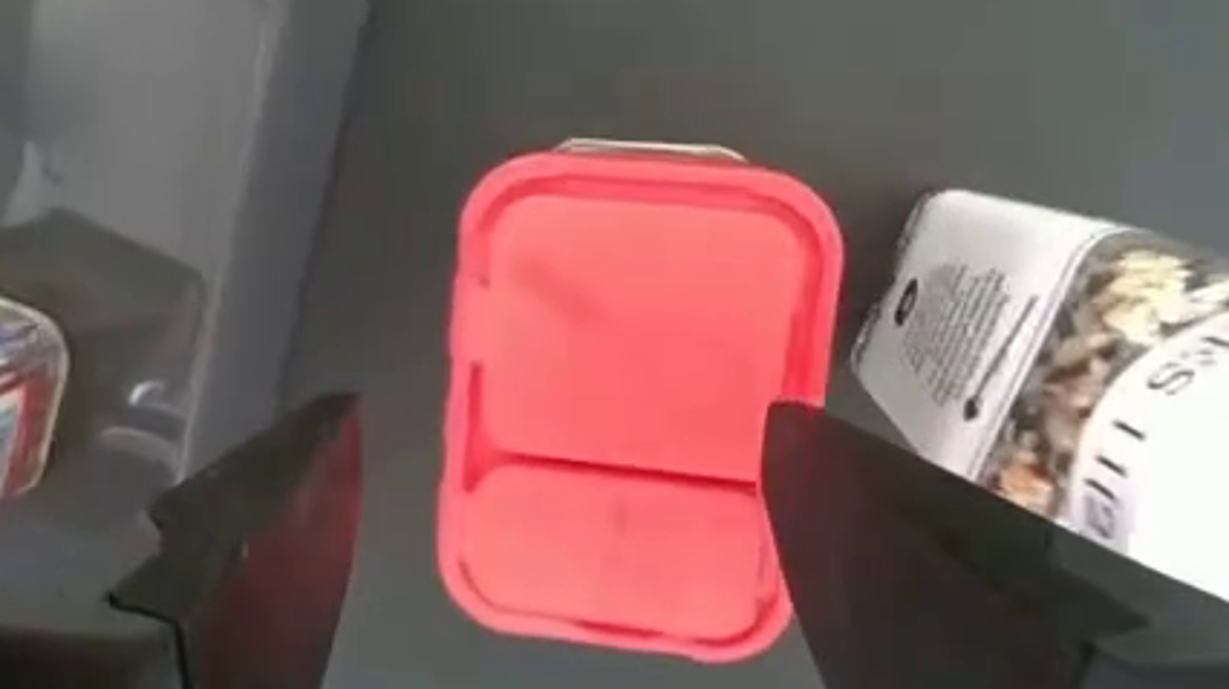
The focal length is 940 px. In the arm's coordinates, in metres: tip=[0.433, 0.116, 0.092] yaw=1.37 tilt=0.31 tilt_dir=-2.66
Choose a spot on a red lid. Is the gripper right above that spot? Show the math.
Red lid: pixel (647, 263)
Spot straight below the gripper: (579, 406)
Gap right in the image ≈ 0.008 m
Gap up in the image ≈ 0.018 m
Image right, in the arm's axes = (cos(yaw), sin(yaw)) = (cos(1.37), sin(1.37)) = (0.199, 0.980)
Image up, in the arm's axes = (-sin(yaw), cos(yaw)) = (-0.980, 0.199)
Move = gap right * image right + gap up * image up = 0.008 * (0.199, 0.980) + 0.018 * (-0.980, 0.199) = (-0.016, 0.011) m
Target = tip + move = (0.433, 0.116) + (-0.016, 0.011) = (0.417, 0.127) m
Length of the move = sqrt((-0.016)^2 + 0.011^2) = 0.019 m
Lined up (within 0.02 m)? 0.019 < 0.02, so yes
